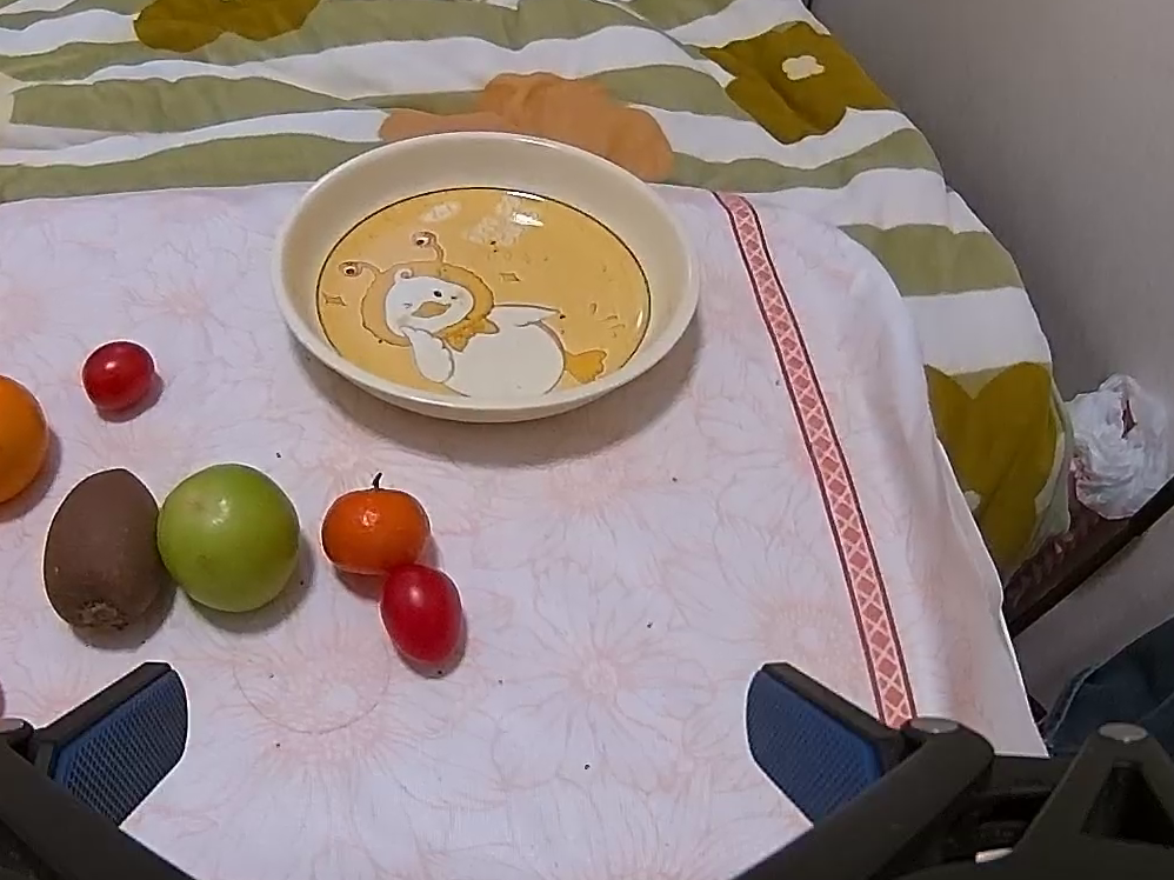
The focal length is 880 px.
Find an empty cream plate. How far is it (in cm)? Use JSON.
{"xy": [666, 259], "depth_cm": 42.4}
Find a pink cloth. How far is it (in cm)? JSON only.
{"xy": [566, 659], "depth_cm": 32.3}
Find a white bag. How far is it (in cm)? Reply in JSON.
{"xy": [1119, 441], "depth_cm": 73.4}
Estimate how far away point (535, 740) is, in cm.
30.4
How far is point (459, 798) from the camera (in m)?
0.29
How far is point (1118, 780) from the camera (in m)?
0.07
